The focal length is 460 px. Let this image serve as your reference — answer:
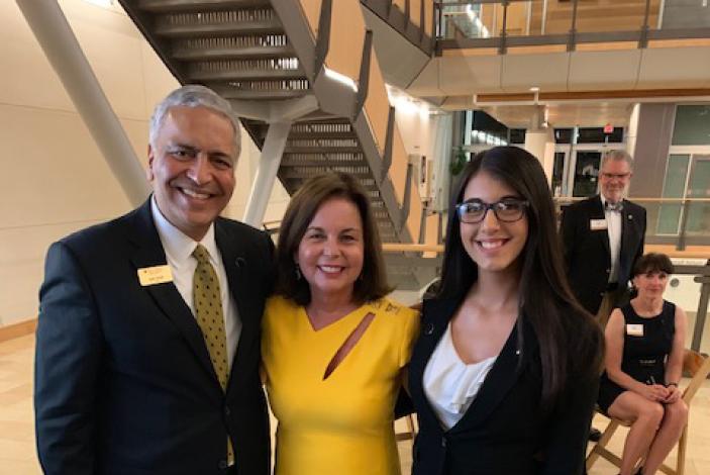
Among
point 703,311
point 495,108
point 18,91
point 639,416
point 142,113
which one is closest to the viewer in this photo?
point 639,416

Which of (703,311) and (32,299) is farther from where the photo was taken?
(32,299)

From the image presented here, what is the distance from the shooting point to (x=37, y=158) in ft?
16.3

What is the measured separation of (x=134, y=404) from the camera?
1.17 m

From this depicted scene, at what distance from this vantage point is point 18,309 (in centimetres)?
494

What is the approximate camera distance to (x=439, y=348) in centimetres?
129

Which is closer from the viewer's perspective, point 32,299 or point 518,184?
point 518,184

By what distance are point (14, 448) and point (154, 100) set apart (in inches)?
184

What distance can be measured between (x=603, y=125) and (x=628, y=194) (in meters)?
4.17

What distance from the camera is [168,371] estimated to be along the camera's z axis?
3.81ft

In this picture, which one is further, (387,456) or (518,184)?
(387,456)

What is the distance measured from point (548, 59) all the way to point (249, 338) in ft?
27.4

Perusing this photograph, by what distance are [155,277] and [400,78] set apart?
7789mm

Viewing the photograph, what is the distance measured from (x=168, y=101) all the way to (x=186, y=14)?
2869 mm

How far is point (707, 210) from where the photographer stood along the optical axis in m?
7.73

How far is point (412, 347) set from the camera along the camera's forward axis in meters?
1.38

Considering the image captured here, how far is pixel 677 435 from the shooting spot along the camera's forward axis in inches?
96.0

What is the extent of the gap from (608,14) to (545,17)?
109 centimetres

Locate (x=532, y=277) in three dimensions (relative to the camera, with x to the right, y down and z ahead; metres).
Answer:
(0.47, 0.11, 1.21)

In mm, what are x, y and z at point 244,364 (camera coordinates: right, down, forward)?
(-322, 371, 1332)

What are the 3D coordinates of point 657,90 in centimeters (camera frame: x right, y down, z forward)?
(597, -290, 897)

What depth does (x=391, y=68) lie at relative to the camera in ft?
25.0

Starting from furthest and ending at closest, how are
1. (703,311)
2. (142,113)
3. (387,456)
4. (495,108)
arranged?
(495,108) > (142,113) > (703,311) > (387,456)
